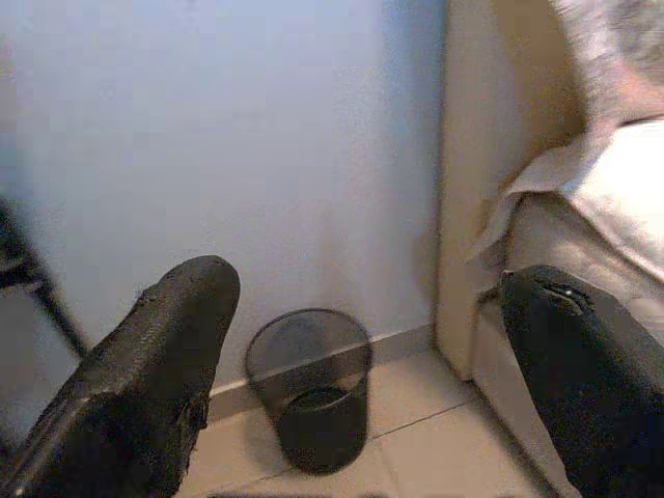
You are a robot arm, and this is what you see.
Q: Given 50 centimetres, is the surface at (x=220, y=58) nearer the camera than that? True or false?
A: False
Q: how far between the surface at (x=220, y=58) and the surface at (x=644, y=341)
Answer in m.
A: 0.704 metres
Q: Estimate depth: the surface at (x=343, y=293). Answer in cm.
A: 93.7 centimetres
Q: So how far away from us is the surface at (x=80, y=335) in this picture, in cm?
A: 80.7 centimetres
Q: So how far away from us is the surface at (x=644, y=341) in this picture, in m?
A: 0.066 metres
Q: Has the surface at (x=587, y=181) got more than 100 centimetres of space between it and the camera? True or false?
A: False
